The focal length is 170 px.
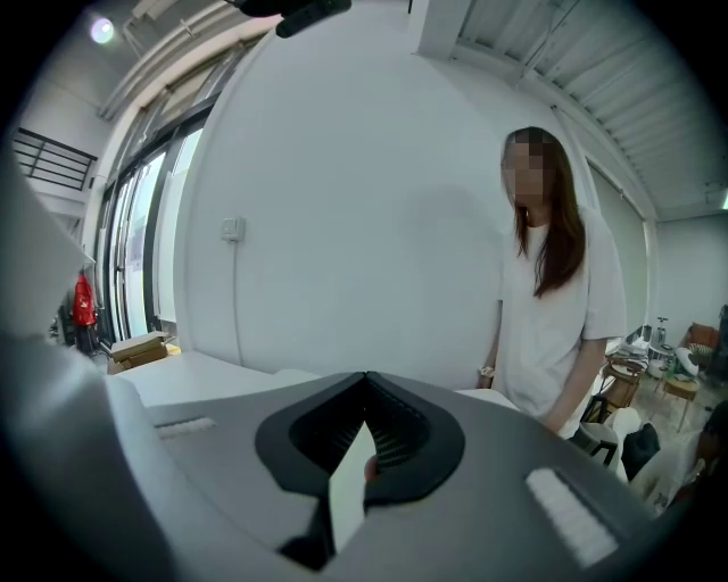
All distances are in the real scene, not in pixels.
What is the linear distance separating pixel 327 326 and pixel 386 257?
0.974 feet

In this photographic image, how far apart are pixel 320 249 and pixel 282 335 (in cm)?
32.7

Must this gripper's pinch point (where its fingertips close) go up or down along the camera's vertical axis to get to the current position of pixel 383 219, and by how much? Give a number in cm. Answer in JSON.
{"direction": "up", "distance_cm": 27.5}

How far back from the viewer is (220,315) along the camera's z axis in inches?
21.90

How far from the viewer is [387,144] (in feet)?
1.697

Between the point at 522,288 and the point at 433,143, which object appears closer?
the point at 522,288

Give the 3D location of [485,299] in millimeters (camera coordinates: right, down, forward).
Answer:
(426, 41, 543)

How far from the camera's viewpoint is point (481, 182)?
0.522 m

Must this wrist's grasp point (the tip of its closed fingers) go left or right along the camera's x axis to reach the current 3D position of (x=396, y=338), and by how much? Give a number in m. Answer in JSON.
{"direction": "right", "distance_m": 0.107}

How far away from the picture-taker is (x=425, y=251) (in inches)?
21.15

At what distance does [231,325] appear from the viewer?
55.7 centimetres

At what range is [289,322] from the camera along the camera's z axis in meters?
0.553

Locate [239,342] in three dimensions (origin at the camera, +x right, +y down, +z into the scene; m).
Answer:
(-0.489, 0.212, 0.559)

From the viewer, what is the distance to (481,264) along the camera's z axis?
1.764 feet

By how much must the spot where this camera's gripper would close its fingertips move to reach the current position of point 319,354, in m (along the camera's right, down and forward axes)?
(-0.154, 0.173, 0.447)

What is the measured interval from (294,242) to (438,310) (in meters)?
0.535

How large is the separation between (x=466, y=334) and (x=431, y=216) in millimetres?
430

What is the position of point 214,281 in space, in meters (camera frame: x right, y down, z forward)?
(-0.603, -0.027, 0.552)

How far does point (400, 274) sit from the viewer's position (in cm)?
54.1

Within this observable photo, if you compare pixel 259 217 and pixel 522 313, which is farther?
pixel 259 217

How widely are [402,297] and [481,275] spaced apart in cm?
30.2

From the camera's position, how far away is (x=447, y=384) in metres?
0.557

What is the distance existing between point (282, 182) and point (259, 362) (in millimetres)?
674

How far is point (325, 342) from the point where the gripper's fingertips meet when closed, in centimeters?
48.1
